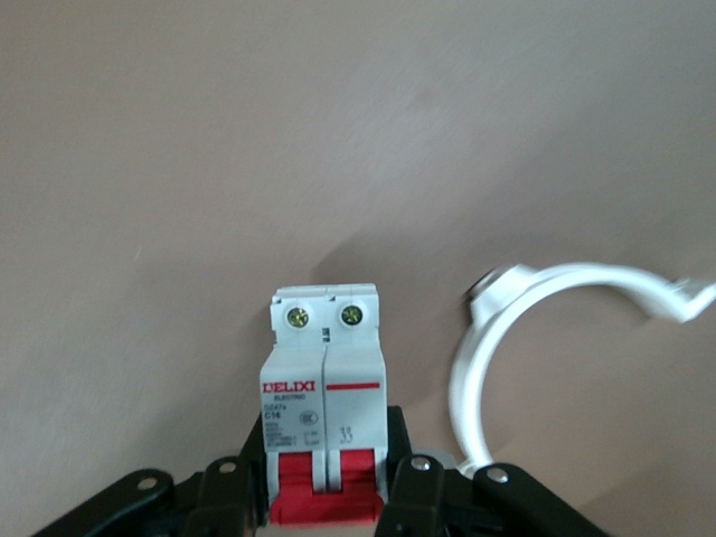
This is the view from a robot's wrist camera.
Where along the depth axis is the circuit breaker, counting from the camera? [cm]
Roughly 12.1 centimetres
